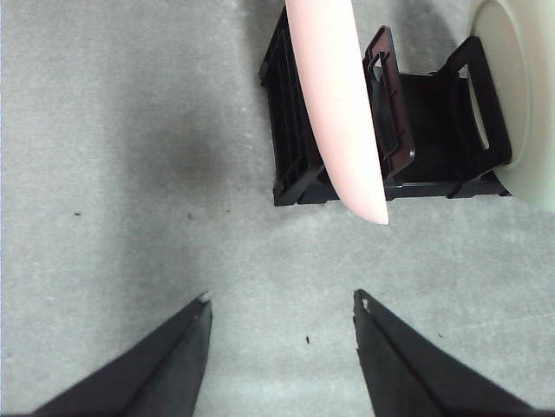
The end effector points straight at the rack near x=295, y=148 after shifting 0.7 cm right and 1.5 cm up.
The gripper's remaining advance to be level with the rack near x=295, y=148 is 16.3 cm.
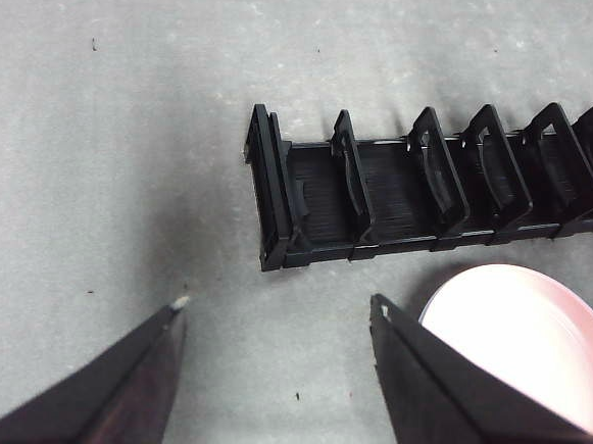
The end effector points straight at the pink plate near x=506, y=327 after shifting 20.4 cm right and 18.4 cm down.
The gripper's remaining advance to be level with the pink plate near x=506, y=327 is 24.8 cm.
